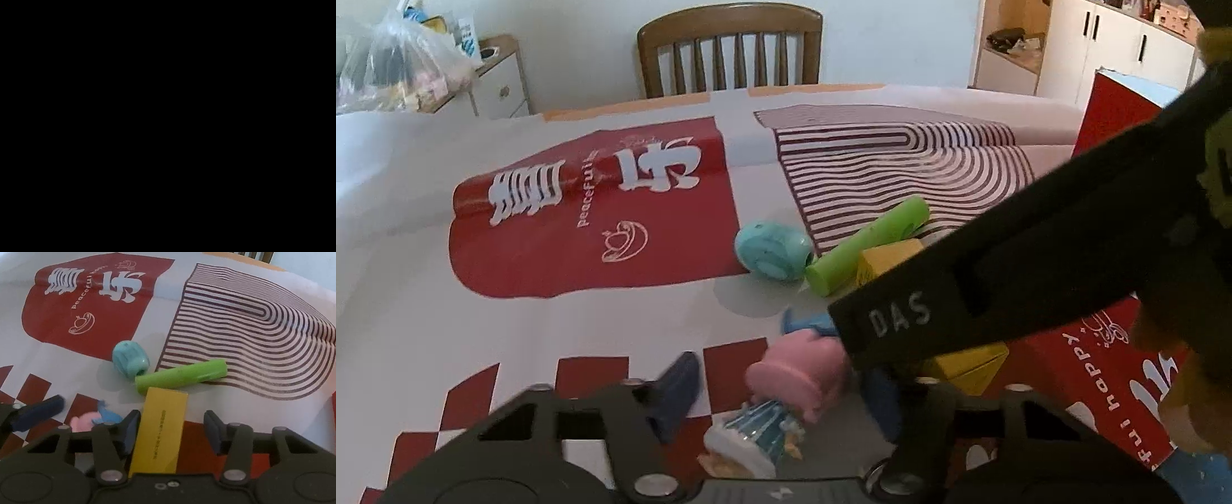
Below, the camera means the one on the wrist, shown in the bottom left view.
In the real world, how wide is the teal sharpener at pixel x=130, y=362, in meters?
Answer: 0.031 meters
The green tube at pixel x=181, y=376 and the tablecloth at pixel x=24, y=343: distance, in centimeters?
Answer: 20.3 centimeters
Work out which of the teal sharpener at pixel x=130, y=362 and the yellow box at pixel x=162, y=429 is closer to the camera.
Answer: the yellow box
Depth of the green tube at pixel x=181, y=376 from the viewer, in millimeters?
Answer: 180 millimeters
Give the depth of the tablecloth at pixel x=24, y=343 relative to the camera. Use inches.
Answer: 8.5 inches
